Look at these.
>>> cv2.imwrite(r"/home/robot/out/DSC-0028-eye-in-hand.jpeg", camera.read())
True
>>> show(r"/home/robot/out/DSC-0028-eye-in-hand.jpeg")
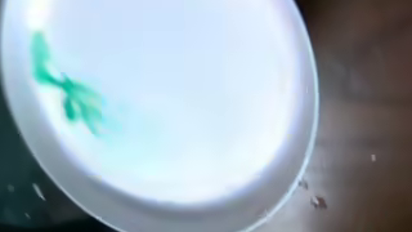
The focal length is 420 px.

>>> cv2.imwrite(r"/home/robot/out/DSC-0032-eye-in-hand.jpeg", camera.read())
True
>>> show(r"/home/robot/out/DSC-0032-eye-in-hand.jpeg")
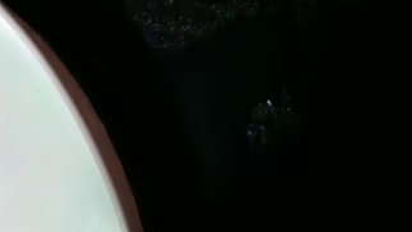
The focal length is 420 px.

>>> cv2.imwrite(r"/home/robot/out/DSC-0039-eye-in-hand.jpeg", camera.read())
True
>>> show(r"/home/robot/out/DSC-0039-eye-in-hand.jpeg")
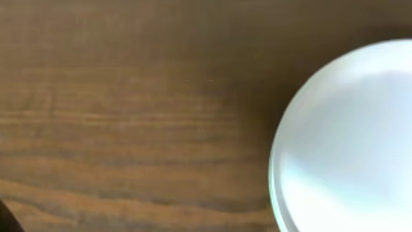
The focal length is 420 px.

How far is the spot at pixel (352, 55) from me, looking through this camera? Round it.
Roughly 13 inches

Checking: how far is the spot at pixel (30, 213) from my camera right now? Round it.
Roughly 12 inches

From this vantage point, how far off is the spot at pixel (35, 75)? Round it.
Roughly 13 inches

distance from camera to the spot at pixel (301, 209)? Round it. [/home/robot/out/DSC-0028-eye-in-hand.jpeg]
Roughly 11 inches

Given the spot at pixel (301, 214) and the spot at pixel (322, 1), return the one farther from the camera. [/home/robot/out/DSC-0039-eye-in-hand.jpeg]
The spot at pixel (322, 1)

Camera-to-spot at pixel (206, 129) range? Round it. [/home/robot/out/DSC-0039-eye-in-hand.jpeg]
Roughly 13 inches

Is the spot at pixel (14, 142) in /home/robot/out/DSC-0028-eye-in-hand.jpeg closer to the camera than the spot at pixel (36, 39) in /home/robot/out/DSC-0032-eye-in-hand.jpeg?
No

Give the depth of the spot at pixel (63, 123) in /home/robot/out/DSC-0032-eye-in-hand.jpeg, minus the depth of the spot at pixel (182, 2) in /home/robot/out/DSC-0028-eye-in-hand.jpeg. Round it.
-5 inches

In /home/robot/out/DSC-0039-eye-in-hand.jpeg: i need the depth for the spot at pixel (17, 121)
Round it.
Roughly 13 inches

